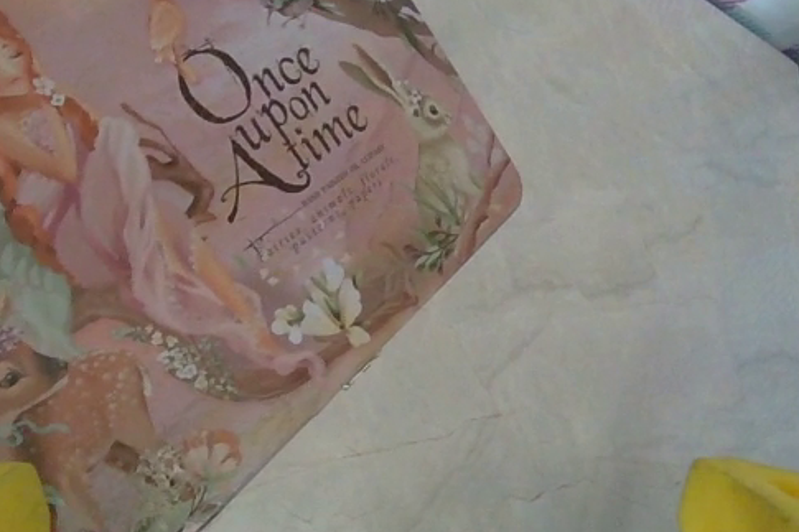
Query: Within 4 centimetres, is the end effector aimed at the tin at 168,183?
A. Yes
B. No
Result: B.
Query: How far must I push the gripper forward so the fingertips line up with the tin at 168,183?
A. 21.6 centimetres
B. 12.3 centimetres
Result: B.
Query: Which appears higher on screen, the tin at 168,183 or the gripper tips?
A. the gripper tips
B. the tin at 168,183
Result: B.
